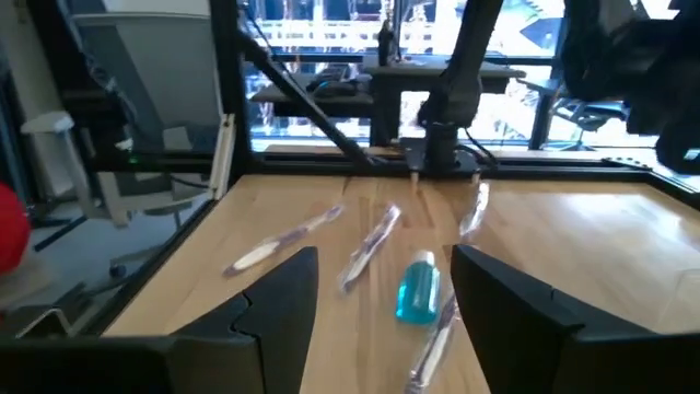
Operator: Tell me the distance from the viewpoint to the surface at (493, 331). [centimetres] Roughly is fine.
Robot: 8
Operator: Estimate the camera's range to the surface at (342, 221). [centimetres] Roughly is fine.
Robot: 48
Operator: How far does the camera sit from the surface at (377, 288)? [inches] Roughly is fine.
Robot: 14
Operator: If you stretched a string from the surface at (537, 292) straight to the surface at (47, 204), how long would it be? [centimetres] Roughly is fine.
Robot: 300
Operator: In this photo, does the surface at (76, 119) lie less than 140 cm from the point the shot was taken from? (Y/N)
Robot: Y
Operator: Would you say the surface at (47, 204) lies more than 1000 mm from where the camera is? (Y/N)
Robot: Y
